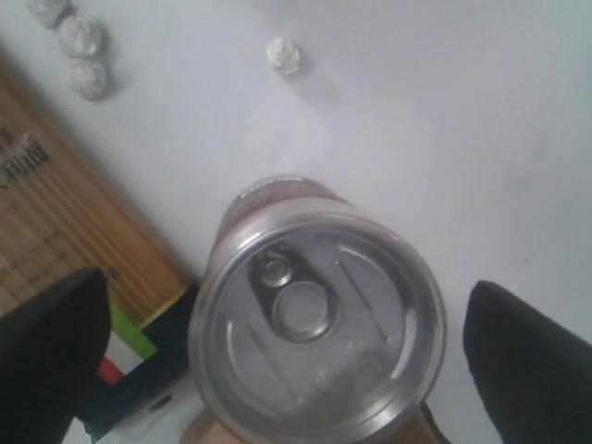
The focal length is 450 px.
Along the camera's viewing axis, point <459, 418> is 26 cm out.
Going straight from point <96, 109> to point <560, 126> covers 25 cm.
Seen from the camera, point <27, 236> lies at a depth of 21 cm.
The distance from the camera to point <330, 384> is 13 cm.
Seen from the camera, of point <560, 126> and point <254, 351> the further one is point <560, 126>.
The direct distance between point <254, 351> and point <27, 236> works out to 14 cm.
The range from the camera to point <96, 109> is 23 cm.
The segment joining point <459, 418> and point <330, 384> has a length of 17 cm.
